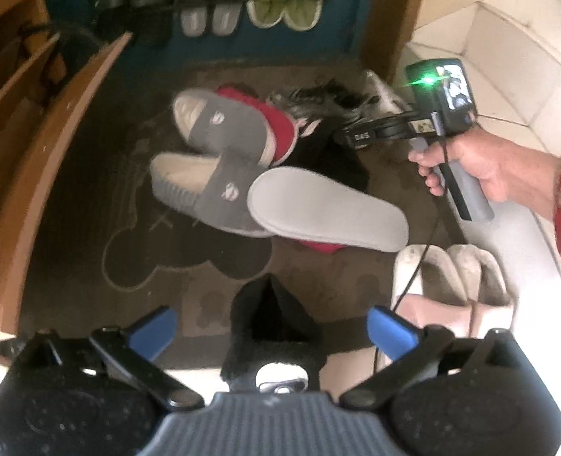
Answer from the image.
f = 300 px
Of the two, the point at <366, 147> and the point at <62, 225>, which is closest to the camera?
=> The point at <62, 225>.
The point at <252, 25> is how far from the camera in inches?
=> ~28.3 inches.
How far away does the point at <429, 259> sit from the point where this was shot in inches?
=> ~16.2 inches.
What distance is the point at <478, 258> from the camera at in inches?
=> ~16.2 inches.
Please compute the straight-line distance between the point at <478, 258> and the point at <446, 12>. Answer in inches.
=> ~23.1 inches.
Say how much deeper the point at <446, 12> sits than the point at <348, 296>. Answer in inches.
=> ~3.1 inches.
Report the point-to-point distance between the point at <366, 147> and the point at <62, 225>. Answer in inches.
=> ~24.8 inches.
